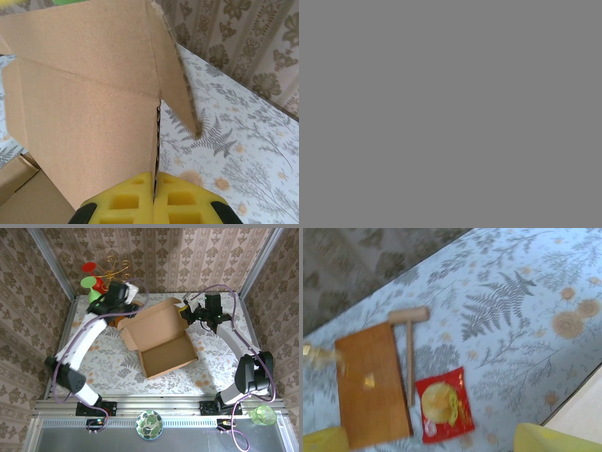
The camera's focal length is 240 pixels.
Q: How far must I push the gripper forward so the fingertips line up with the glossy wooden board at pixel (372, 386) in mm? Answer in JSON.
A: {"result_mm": 276}
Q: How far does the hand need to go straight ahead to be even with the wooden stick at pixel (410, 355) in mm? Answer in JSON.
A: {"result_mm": 303}
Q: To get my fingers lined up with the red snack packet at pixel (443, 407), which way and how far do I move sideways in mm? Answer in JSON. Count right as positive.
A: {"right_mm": 23}
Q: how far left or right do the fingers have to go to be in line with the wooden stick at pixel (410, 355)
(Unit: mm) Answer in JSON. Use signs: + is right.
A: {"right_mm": -32}
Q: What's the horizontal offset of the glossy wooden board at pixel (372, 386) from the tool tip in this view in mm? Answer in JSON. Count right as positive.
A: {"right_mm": -97}
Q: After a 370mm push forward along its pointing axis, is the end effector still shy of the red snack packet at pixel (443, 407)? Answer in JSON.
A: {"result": false}
